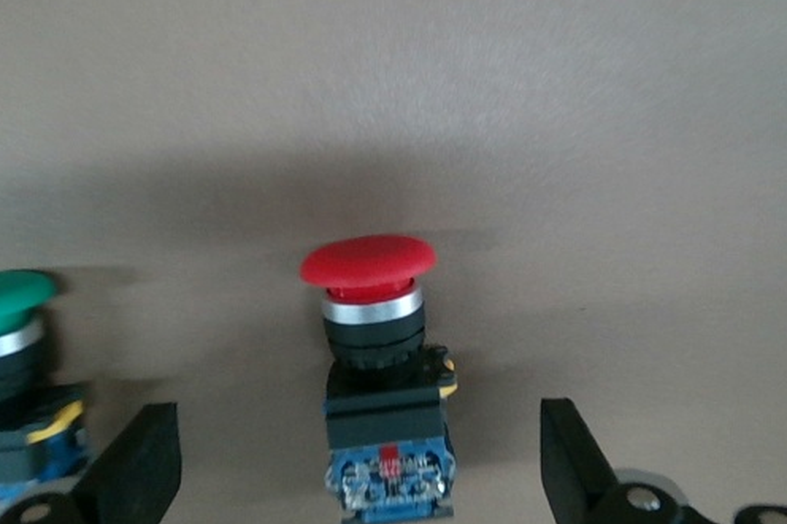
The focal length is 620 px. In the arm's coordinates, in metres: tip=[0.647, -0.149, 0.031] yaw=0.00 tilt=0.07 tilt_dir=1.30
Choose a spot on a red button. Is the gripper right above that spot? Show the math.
Red button: pixel (370, 353)
Spot straight below the gripper: (361, 399)
Offset right in the picture ≈ 0.003 m
Offset up in the picture ≈ 0.013 m
Picture right, in the arm's axes = (cos(yaw), sin(yaw)) = (cos(0.00), sin(0.00)) = (1.000, 0.000)
Picture up, in the arm's axes = (-sin(yaw), cos(yaw)) = (0.000, 1.000)
Move = offset right × picture right + offset up × picture up = 0.003 × (1.000, 0.000) + 0.013 × (0.000, 1.000) = (0.003, 0.013) m
Target = tip + move = (0.647, -0.149) + (0.003, 0.013) = (0.650, -0.136) m
Length of the move = √(0.003² + 0.013²) = 0.013 m
Lined up (within 0.02 m)? 0.013 < 0.02, so yes
